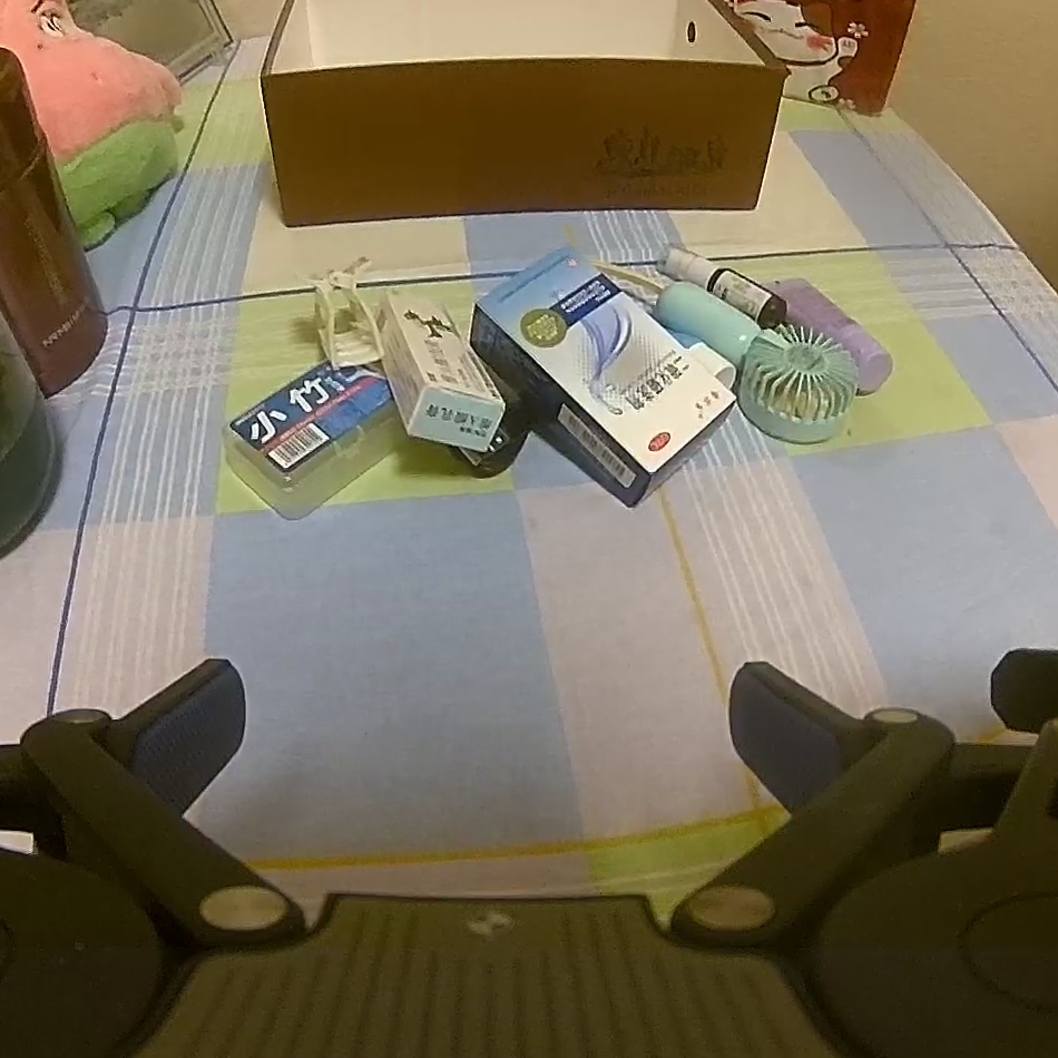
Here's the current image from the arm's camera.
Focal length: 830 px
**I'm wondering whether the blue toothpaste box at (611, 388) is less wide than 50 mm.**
no

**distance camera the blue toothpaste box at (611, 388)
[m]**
0.379 m

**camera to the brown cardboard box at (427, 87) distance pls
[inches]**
18.7 in

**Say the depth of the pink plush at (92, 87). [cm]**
46.4 cm

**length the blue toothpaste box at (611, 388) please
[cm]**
12.0 cm

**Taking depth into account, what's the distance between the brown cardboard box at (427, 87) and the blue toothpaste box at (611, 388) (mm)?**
240 mm

